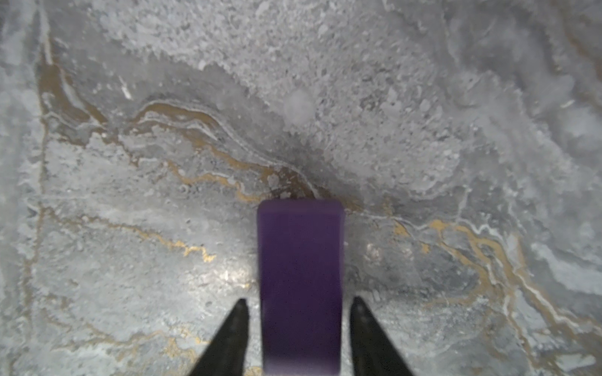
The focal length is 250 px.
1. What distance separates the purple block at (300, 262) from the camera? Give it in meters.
0.085 meters.
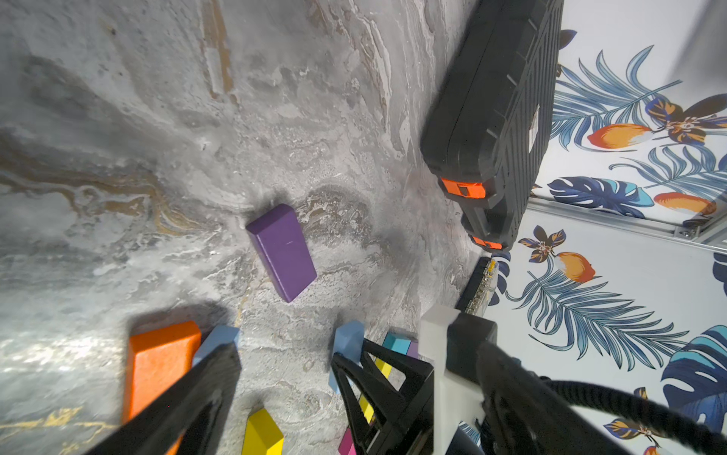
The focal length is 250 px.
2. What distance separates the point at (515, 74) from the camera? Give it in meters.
0.257 meters.
